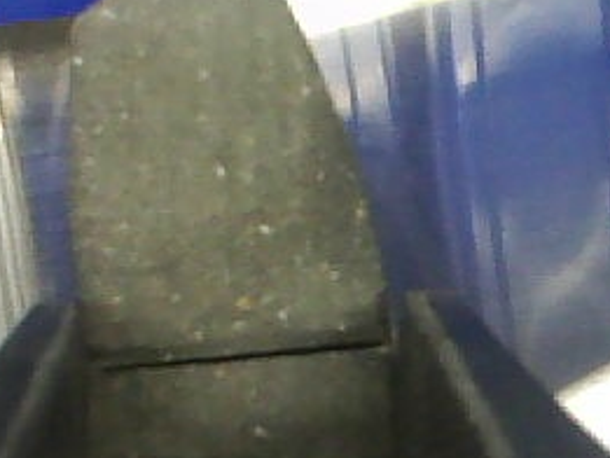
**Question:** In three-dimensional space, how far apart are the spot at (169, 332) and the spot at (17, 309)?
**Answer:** 15.1 in.

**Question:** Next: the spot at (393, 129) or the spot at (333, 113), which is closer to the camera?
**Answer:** The spot at (333, 113).

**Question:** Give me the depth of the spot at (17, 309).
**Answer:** 19.0 in.

